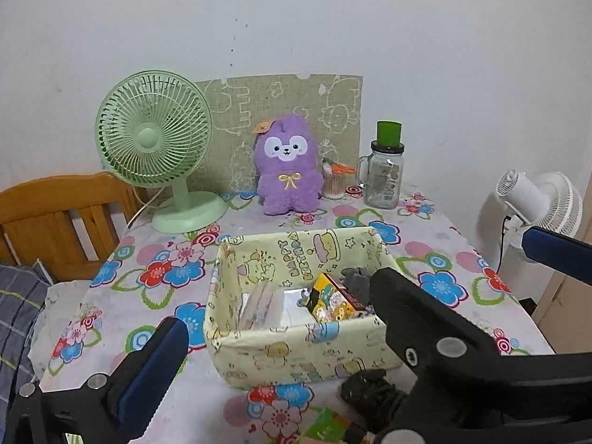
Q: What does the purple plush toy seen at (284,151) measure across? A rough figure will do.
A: roughly 0.12 metres
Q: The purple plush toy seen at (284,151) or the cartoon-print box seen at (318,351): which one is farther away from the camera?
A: the purple plush toy
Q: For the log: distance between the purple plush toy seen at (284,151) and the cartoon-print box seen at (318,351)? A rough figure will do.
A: roughly 0.44 metres
